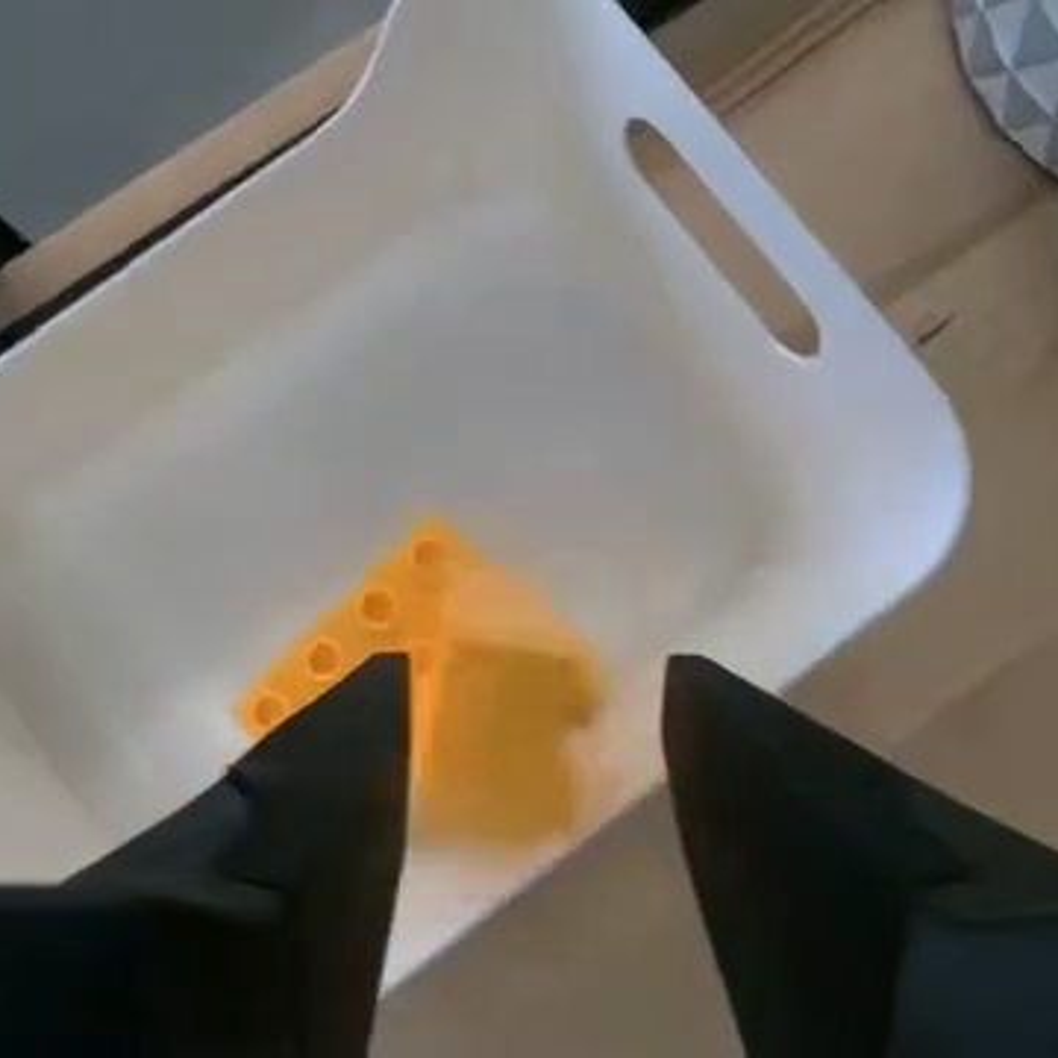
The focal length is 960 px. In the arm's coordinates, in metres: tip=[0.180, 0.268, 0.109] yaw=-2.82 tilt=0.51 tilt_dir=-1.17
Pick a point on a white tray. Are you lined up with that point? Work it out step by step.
White tray: at (753, 442)
Spot straight below the gripper: (535, 697)
Error right in the image ≈ 0.055 m
Error up in the image ≈ 0.060 m
Image right, in the arm's axes = (cos(yaw), sin(yaw)) = (cos(-2.82), sin(-2.82)) = (-0.949, -0.316)
Image up, in the arm's axes = (-sin(yaw), cos(yaw)) = (0.316, -0.949)
Move = error right × image right + error up × image up = 0.055 × (-0.949, -0.316) + 0.060 × (0.316, -0.949) = (-0.033, -0.074) m
Goal = tip + move = (0.180, 0.268) + (-0.033, -0.074) = (0.147, 0.194) m
Distance to move = √((-0.033)² + (-0.074)²) = 0.081 m
Lined up (within 0.02 m)? 0.081 ≥ 0.02, so no
